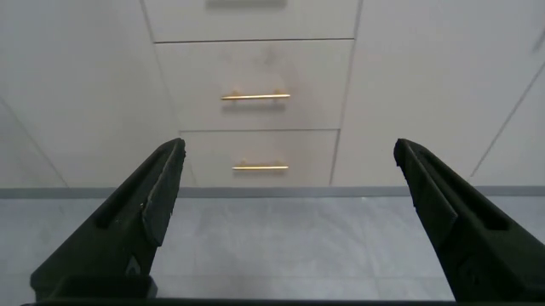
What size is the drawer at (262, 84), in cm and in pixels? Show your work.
True span ≈ 40.2 cm
Opposite edges: (167, 86), (344, 84)
Span in pixels = sqrt((344 - 167)^2 + (86 - 84)^2) = 177 px
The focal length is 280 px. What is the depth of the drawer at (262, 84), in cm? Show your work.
Depth = focal length * true span / span in pixels = 280 * 40.2 / 177 = 63.6 cm
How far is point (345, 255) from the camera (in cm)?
76.1
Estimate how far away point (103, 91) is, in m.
0.644
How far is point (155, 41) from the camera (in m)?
0.561
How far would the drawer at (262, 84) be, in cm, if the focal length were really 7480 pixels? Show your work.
Depth = focal length * true span / span in pixels = 7480 * 40.2 / 177 = 1698.8 cm
